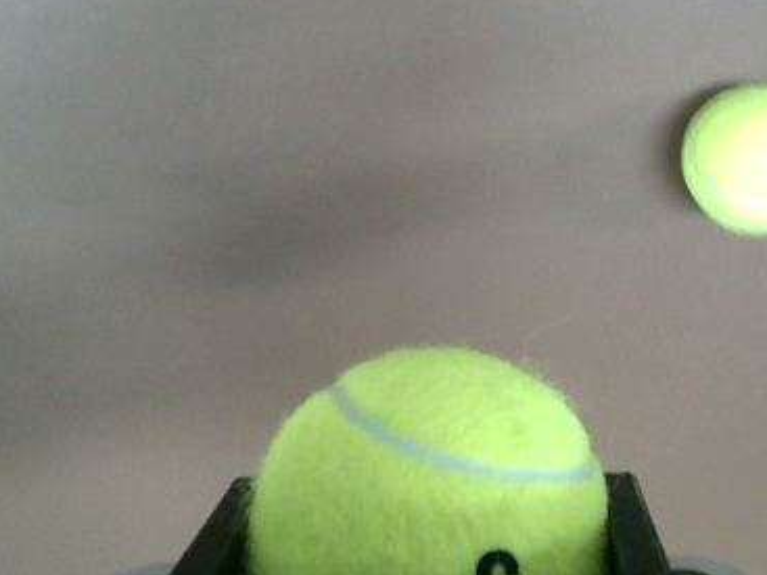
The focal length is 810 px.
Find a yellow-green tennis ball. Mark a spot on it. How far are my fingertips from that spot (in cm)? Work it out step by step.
Where the fingertips would meet: at (434, 507), depth ≈ 16.4 cm
Yellow-green tennis ball: at (429, 527), depth ≈ 11.4 cm
Ahead = object depth − fingertip depth = 11.4 − 16.4 = -5.0 cm
Right of the fingertips ≈ 0.3 cm
Down from the fingertips ≈ -1.5 cm
Distance = √(ahead² + right² + down²) = √((-5.0)² + 0.3² + (-1.5)²) = 5.2 cm
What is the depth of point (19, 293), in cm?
45.2
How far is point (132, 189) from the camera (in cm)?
42.7
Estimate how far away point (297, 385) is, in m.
0.47
